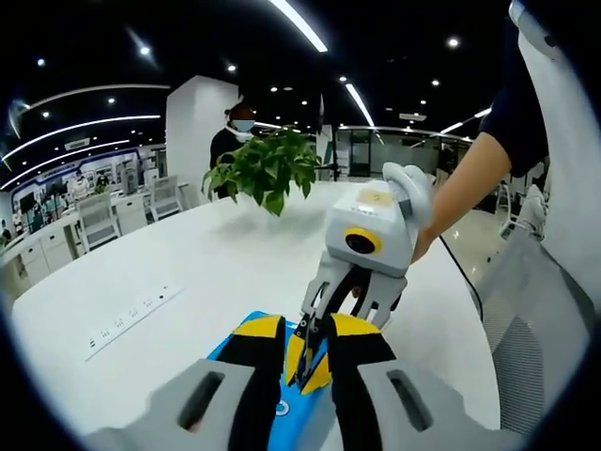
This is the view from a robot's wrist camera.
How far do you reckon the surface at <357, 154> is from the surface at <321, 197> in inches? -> 189
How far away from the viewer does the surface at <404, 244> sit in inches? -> 5
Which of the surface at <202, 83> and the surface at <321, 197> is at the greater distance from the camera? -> surface at <202, 83>
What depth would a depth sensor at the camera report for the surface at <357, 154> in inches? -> 209
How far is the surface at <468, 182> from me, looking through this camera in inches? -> 7
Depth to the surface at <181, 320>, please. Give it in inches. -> 10
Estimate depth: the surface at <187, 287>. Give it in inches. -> 14
